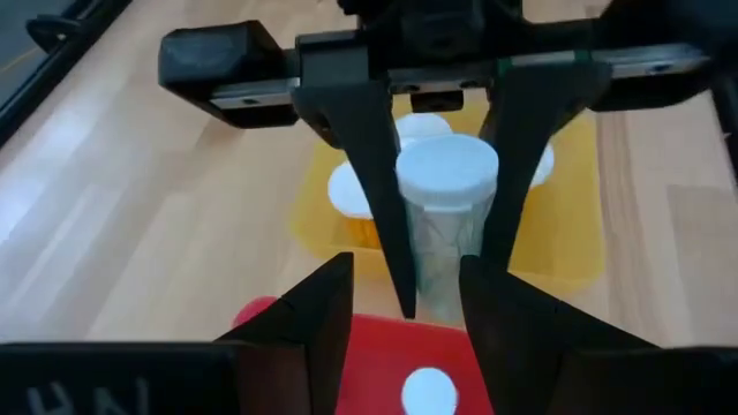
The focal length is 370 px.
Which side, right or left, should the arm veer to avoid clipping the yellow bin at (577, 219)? Left
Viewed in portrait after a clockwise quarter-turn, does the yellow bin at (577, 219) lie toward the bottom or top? Bottom
